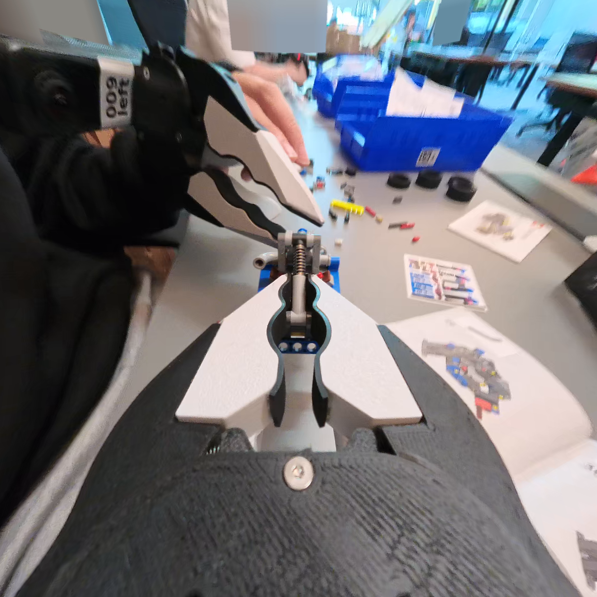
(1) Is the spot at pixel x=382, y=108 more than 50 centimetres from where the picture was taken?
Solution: Yes.
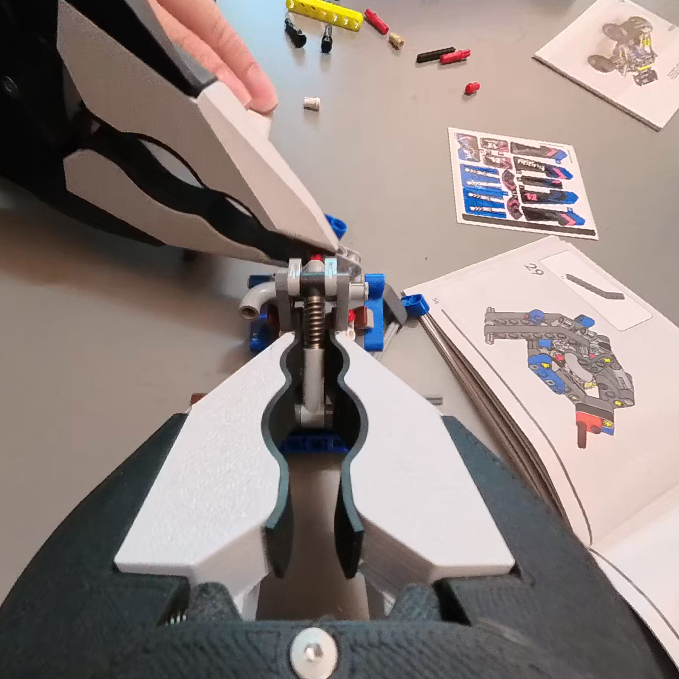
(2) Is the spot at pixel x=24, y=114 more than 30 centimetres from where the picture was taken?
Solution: No.
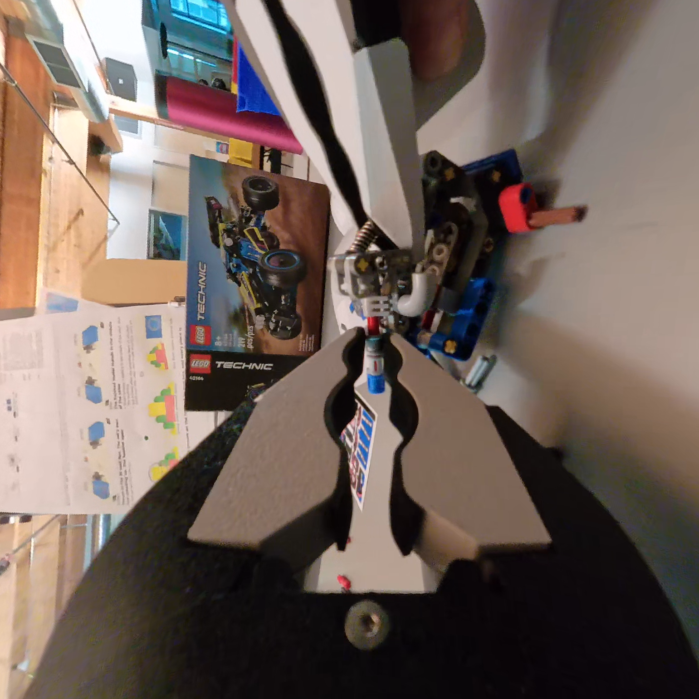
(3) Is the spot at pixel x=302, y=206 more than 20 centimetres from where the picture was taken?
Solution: Yes.
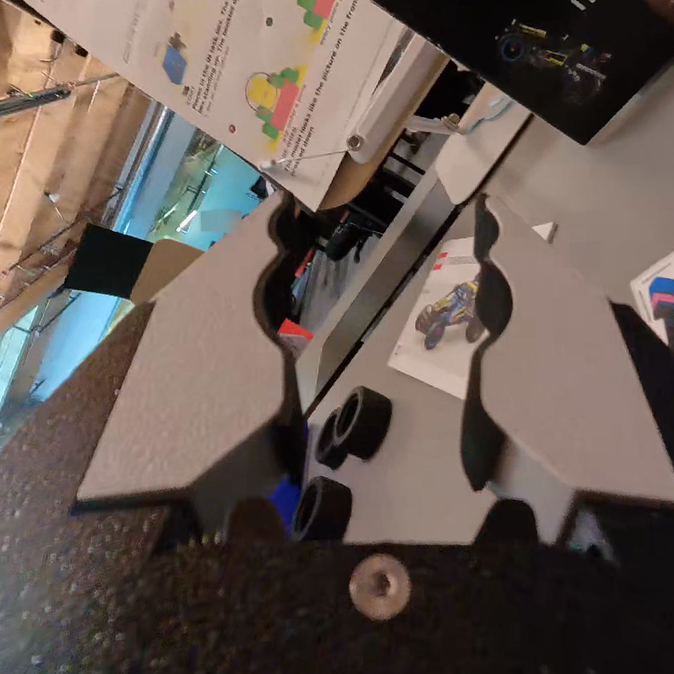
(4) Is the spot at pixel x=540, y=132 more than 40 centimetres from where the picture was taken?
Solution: No.
